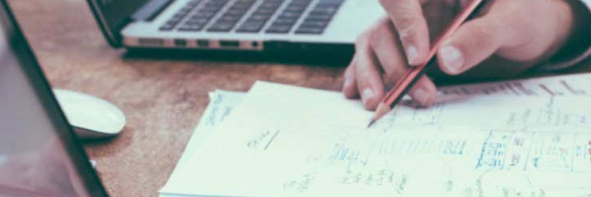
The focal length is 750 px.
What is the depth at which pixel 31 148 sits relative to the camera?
0.34m

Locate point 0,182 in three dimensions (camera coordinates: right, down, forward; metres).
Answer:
(-0.12, 0.03, 0.32)

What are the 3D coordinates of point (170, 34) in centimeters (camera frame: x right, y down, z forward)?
(-12, -6, 76)

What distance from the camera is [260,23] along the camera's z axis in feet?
2.49

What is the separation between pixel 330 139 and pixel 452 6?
8.4 inches

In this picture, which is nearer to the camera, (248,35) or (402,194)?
(402,194)

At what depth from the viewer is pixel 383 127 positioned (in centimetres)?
57

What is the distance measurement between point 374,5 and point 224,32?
16 cm

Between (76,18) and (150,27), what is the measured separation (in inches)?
6.6

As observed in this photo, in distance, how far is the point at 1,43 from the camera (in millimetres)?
329

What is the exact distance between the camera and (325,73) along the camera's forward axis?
0.71 m

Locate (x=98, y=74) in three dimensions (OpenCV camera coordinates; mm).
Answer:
(-185, -23, 745)

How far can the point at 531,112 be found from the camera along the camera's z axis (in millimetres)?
576

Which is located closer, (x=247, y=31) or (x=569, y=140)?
(x=569, y=140)

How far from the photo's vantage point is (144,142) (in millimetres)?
598

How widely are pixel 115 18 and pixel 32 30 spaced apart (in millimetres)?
161

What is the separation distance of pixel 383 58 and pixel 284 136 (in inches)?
4.9

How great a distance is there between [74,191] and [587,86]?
441mm

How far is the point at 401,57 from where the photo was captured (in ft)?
2.08

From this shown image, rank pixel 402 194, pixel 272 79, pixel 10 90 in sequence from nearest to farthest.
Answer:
pixel 10 90, pixel 402 194, pixel 272 79

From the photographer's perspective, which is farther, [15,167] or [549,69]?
[549,69]

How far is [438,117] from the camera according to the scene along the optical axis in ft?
1.91

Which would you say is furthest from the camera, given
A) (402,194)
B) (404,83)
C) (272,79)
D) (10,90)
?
(272,79)
